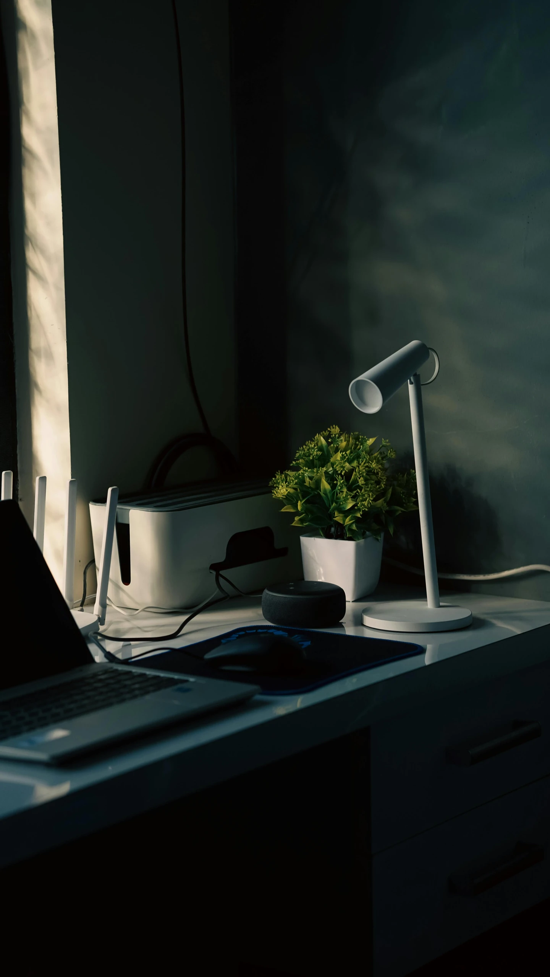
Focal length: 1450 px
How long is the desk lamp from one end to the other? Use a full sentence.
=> The real-world length of the desk lamp comes to approximately 1.1 feet.
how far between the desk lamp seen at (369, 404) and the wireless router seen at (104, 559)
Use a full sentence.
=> The real-world distance between the desk lamp seen at (369, 404) and the wireless router seen at (104, 559) is approximately 1.3 feet.
